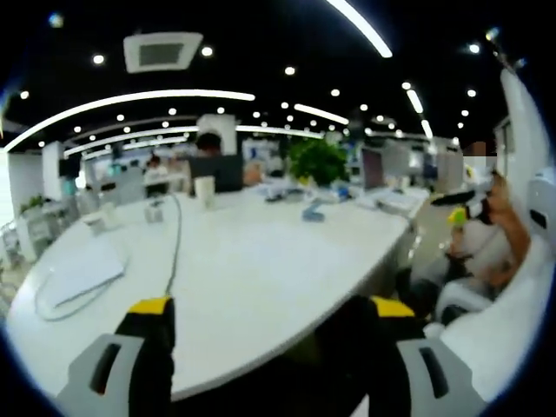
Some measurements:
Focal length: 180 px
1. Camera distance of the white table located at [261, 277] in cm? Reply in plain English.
Close to 31.1 cm.
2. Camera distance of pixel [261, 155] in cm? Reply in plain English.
Close to 583.2 cm.
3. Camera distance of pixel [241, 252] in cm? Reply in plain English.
Close to 39.8 cm.
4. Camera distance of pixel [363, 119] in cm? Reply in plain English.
Close to 182.5 cm.
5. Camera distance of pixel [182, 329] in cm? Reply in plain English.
Close to 18.7 cm.
